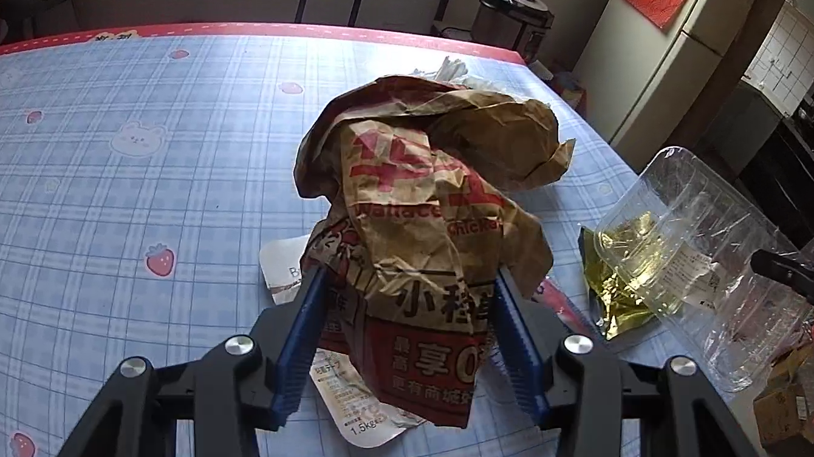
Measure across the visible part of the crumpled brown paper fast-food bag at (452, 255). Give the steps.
True size ≈ 8.5 cm
Endpoints: (313, 229), (547, 274)
Size in pixels = sqrt((547 - 313)^2 + (274 - 229)^2) = 238 px
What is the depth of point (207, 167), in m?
0.31
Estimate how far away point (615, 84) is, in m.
1.53
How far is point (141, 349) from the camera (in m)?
0.19
